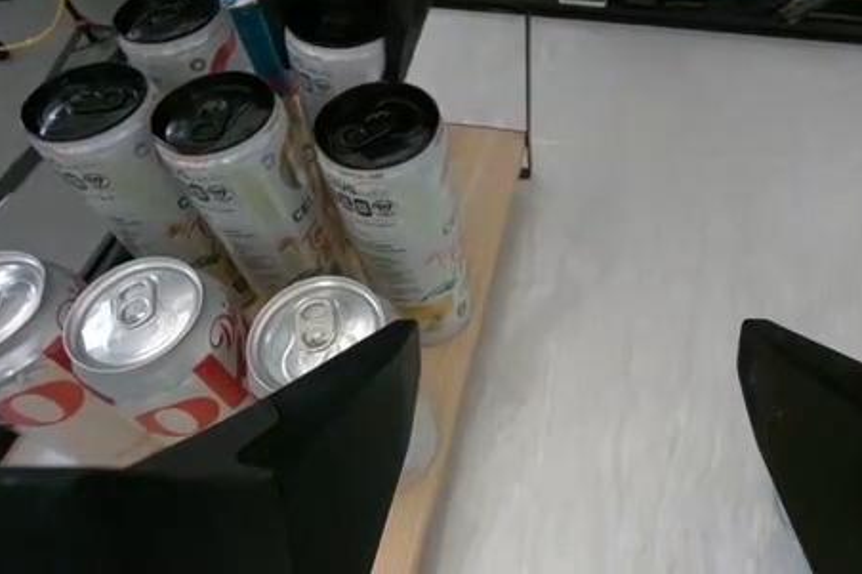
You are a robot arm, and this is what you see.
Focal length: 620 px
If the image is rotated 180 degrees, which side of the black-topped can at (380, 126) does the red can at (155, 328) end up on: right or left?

right

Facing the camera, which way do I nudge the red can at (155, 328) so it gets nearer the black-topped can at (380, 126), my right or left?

left

